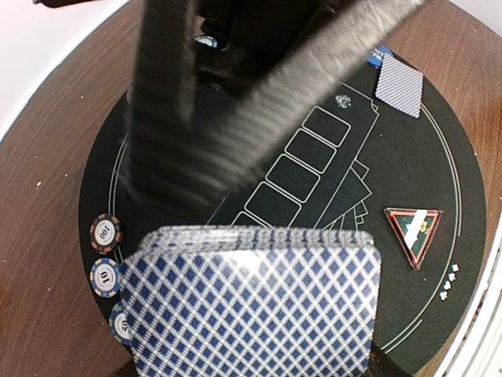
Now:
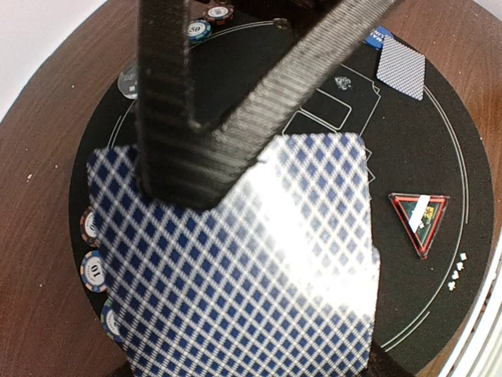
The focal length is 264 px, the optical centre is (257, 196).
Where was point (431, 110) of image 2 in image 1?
[428, 127]
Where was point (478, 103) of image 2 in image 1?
[474, 119]
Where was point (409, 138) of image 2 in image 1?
[405, 155]
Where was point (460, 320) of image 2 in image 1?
[452, 328]
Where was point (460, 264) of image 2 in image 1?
[452, 275]
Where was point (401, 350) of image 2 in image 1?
[395, 355]
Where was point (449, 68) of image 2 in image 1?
[446, 85]
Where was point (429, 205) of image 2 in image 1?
[424, 219]
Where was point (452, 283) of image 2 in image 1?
[444, 293]
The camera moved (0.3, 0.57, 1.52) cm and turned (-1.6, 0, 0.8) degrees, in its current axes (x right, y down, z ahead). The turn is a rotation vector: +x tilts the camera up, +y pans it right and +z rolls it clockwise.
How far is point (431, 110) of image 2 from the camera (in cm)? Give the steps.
Same point in image 1: (428, 127)
Lens distortion: too large to triangulate
Depth by eye ≈ 24.8 cm
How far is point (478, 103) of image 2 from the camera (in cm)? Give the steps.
Same point in image 1: (474, 119)
Lens distortion: too large to triangulate
Depth by eye ≈ 25.3 cm
